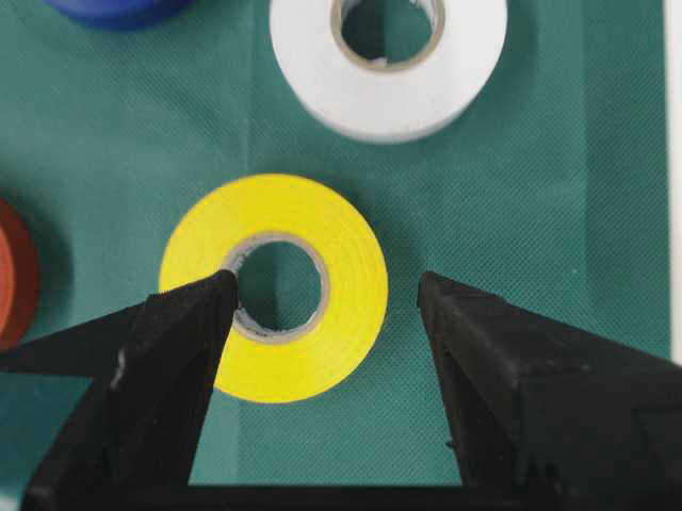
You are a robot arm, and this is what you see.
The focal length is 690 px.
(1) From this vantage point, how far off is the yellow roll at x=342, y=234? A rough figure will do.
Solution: 22 cm
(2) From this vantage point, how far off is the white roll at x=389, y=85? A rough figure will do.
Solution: 22 cm
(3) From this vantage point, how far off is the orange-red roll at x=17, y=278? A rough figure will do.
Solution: 23 cm
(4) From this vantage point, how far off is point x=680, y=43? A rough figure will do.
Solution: 19 cm
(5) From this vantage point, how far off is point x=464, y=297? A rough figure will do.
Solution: 13 cm
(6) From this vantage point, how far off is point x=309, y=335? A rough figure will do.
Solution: 22 cm
